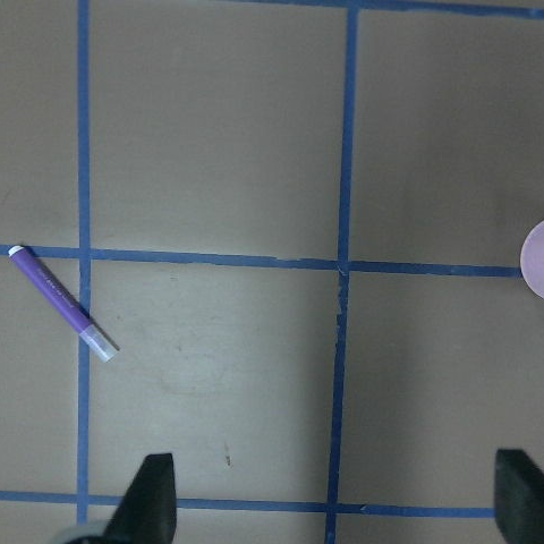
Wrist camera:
remaining fingertip advance to the purple pen - 322 mm
the purple pen left/right from fingers - left: 247 mm
